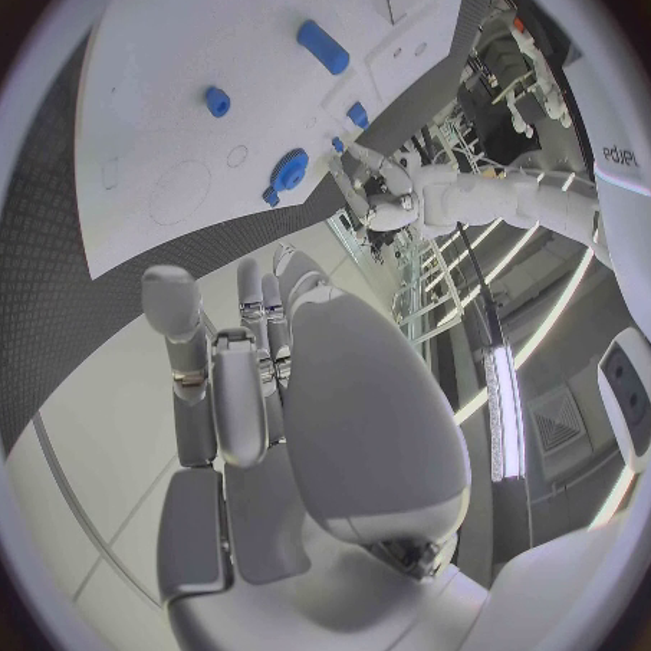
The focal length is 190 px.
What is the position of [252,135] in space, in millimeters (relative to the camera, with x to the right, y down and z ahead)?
(-69, -144, 142)

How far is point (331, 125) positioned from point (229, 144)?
14.4 centimetres

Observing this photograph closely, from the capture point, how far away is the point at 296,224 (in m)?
0.48

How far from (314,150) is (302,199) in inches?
5.01

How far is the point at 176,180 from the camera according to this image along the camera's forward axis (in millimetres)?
117

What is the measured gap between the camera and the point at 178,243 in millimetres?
186

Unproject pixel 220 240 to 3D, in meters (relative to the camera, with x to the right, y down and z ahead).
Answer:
(-0.162, -0.105, 0.263)

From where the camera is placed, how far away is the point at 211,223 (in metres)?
0.21

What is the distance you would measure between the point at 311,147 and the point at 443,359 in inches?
125.98

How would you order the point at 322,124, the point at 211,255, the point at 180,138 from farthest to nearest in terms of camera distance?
the point at 211,255
the point at 322,124
the point at 180,138

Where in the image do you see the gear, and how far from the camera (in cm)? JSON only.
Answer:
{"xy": [288, 170], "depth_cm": 21.6}

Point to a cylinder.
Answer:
(324, 46)

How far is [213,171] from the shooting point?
0.14m

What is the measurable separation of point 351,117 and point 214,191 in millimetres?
181

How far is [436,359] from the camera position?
283.7 cm

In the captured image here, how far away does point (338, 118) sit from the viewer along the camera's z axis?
19.8cm

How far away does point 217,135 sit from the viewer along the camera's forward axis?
0.12 m

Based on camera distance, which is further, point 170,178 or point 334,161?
point 334,161

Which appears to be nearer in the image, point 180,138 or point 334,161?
point 180,138
